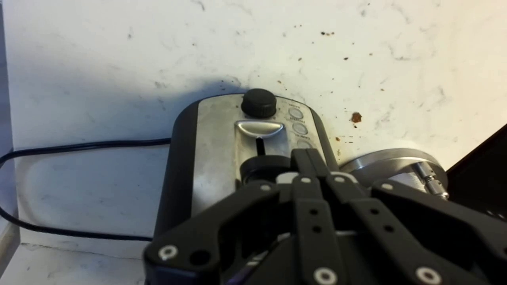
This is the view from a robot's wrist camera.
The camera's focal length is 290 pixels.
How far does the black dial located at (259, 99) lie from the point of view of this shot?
8.8 inches.
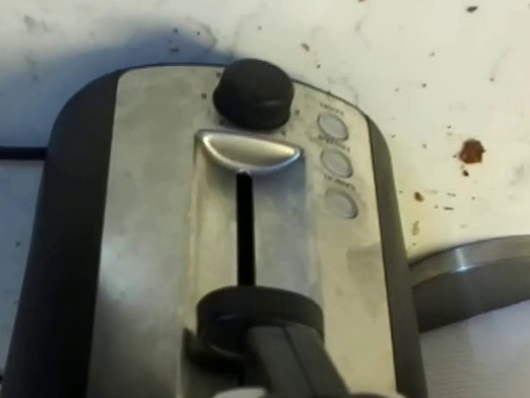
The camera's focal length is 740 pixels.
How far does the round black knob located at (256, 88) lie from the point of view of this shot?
10.0 inches.
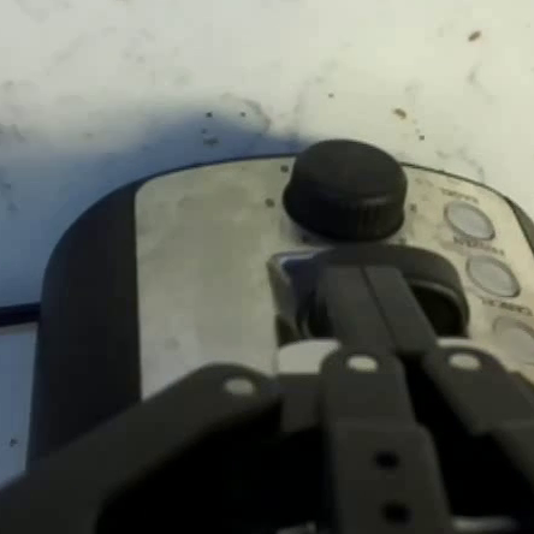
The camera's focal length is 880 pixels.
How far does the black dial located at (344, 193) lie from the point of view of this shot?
7.6 inches.
